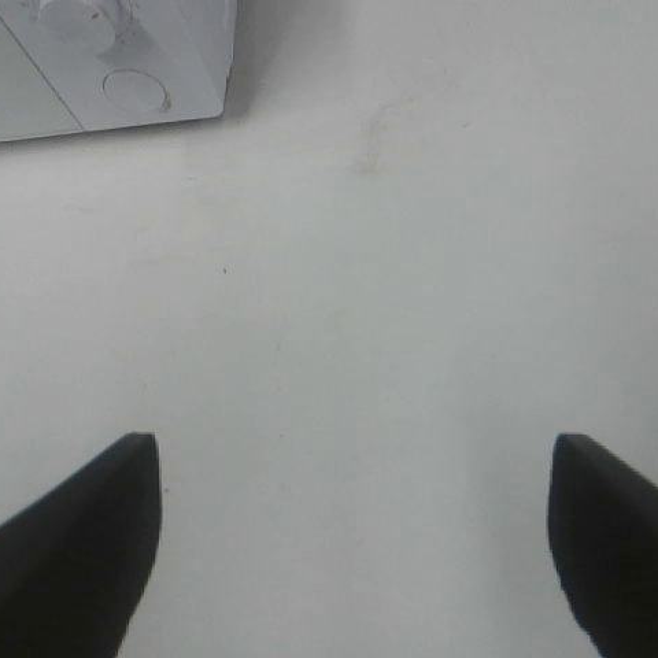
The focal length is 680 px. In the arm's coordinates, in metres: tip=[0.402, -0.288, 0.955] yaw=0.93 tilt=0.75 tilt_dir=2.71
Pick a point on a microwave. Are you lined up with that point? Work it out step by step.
Microwave: pixel (10, 69)
Spot straight below the gripper: (433, 534)
Gap right in the image ≈ -0.228 m
Gap up in the image ≈ 0.252 m
Image right, in the arm's axes = (cos(yaw), sin(yaw)) = (cos(0.93), sin(0.93)) = (0.598, 0.802)
Image up, in the arm's axes = (-sin(yaw), cos(yaw)) = (-0.802, 0.598)
Move = gap right × image right + gap up × image up = -0.228 × (0.598, 0.802) + 0.252 × (-0.802, 0.598) = (-0.338, -0.032) m
Target = tip + move = (0.402, -0.288) + (-0.338, -0.032) = (0.064, -0.320) m
Length of the move = √((-0.338)² + (-0.032)²) = 0.340 m
Lined up (within 0.02 m)? 0.340 ≥ 0.02, so no
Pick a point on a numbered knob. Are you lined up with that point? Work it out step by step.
Numbered knob: pixel (87, 23)
Spot straight below the gripper: (433, 534)
Gap right in the image ≈ -0.158 m
Gap up in the image ≈ 0.240 m
Image right, in the arm's axes = (cos(yaw), sin(yaw)) = (cos(0.93), sin(0.93)) = (0.598, 0.802)
Image up, in the arm's axes = (-sin(yaw), cos(yaw)) = (-0.802, 0.598)
Move = gap right × image right + gap up × image up = -0.158 × (0.598, 0.802) + 0.240 × (-0.802, 0.598) = (-0.287, 0.017) m
Target = tip + move = (0.402, -0.288) + (-0.287, 0.017) = (0.115, -0.271) m
Length of the move = √((-0.287)² + 0.017²) = 0.288 m
Lined up (within 0.02 m)? 0.288 ≥ 0.02, so no
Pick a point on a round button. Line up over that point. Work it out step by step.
Round button: pixel (135, 92)
Spot straight below the gripper: (433, 534)
Gap right in the image ≈ -0.166 m
Gap up in the image ≈ 0.251 m
Image right, in the arm's axes = (cos(yaw), sin(yaw)) = (cos(0.93), sin(0.93)) = (0.598, 0.802)
Image up, in the arm's axes = (-sin(yaw), cos(yaw)) = (-0.802, 0.598)
Move = gap right × image right + gap up × image up = -0.166 × (0.598, 0.802) + 0.251 × (-0.802, 0.598) = (-0.301, 0.017) m
Target = tip + move = (0.402, -0.288) + (-0.301, 0.017) = (0.101, -0.271) m
Length of the move = √((-0.301)² + 0.017²) = 0.301 m
Lined up already (within 0.02 m)? 0.301 ≥ 0.02, so no
